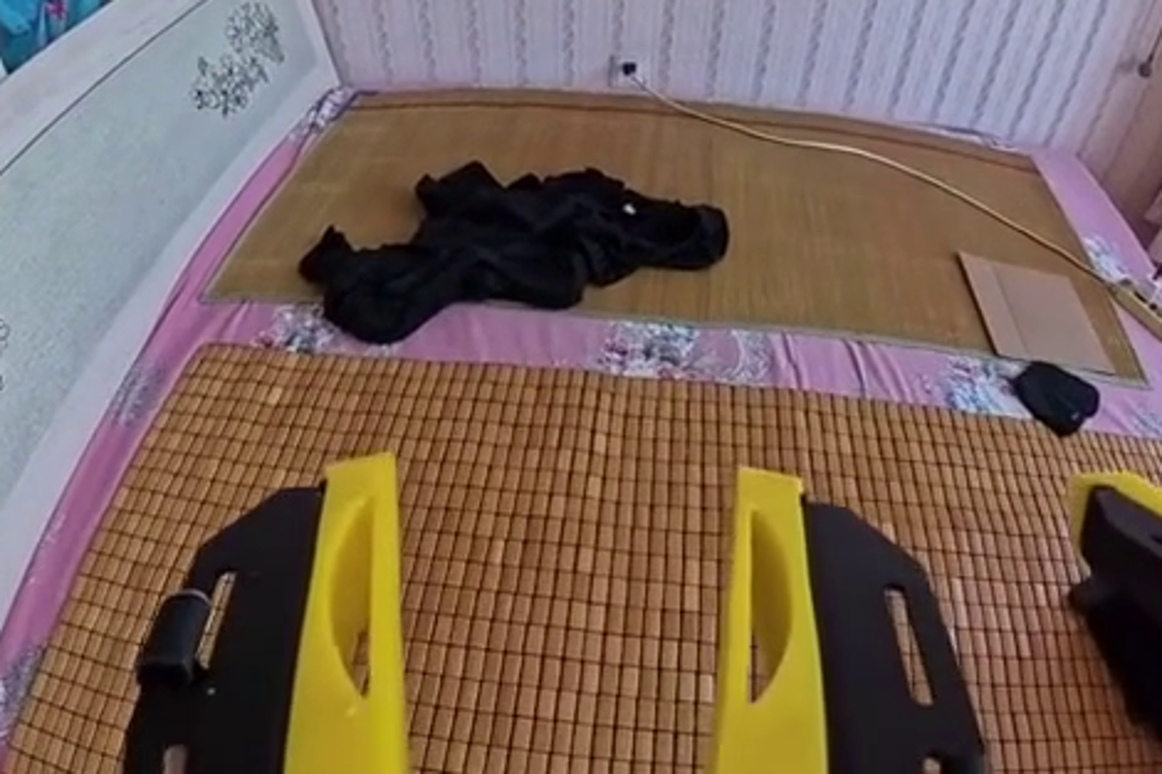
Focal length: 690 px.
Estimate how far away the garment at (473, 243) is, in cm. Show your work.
Actual size ≈ 69.0 cm
Opposite edges: (304, 278), (680, 202)
Size in pixels = √((680 − 304)² + (278 − 202)²) = 384 px
Distance from the camera = focal length × actual size ÷ size in pixels = 690 × 69.0 ÷ 384 = 124.0 cm
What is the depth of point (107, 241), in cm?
95.8
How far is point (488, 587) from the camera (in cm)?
83.6
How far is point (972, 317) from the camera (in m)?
1.118
